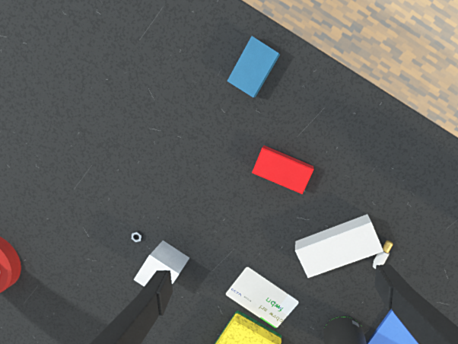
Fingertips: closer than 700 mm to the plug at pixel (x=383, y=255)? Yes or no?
yes

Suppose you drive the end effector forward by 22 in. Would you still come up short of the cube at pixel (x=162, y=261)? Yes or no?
no

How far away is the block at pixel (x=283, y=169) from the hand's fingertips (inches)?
11.2 in

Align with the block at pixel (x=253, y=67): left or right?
left

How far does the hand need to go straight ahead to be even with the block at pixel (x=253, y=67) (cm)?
28.6 cm

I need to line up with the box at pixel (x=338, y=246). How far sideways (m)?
0.086 m right

